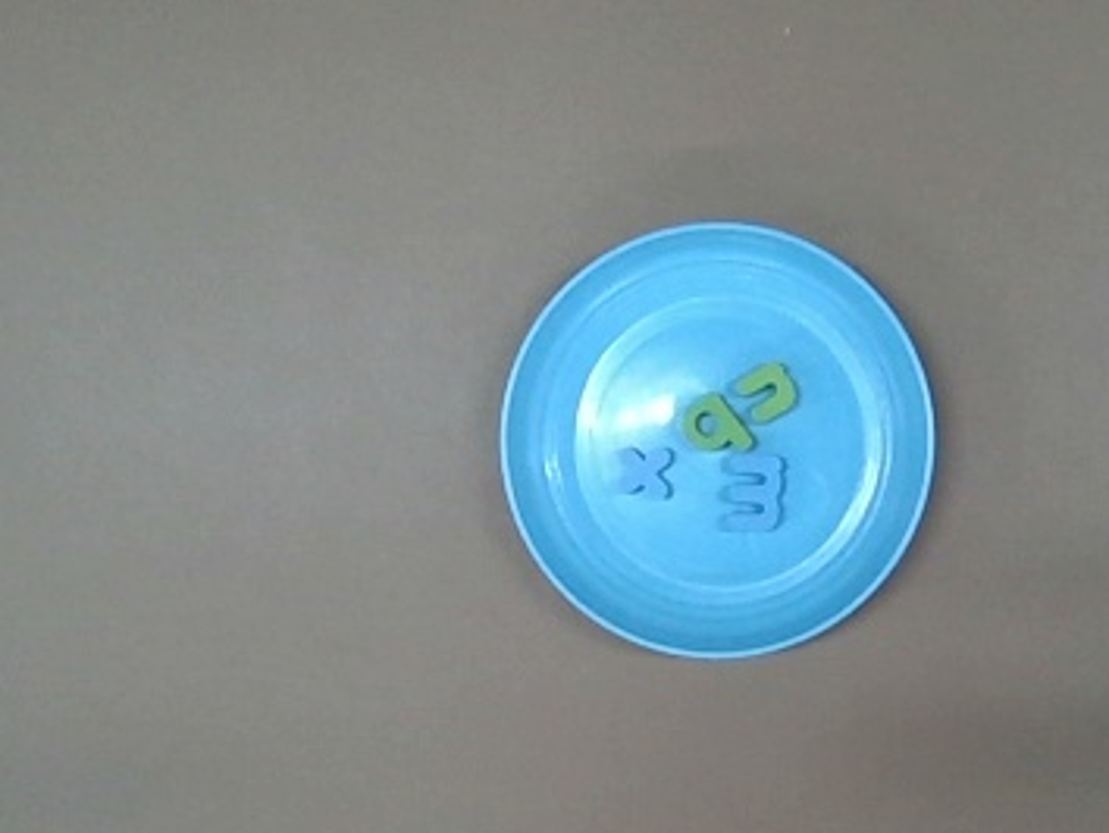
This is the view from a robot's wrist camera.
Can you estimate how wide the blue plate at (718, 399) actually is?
I'd put it at 19.8 centimeters.

